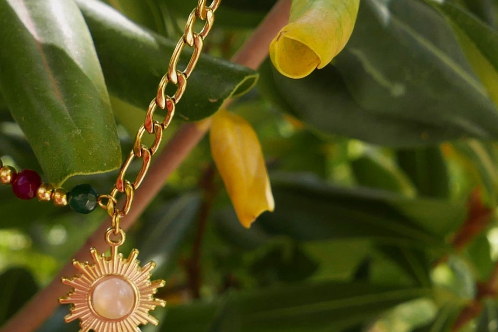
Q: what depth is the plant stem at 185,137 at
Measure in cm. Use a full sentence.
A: The distance between the lens and the plant stem at 185,137 is 25 cm.
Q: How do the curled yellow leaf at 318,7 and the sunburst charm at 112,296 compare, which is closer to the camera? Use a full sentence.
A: The nearer to the camera, of the curled yellow leaf at 318,7 and the sunburst charm at 112,296, is the curled yellow leaf.
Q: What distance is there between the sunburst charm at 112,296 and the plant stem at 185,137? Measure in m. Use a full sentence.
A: distance from the sunburst charm at 112,296 to the plant stem at 185,137 is roughly 0.04 m
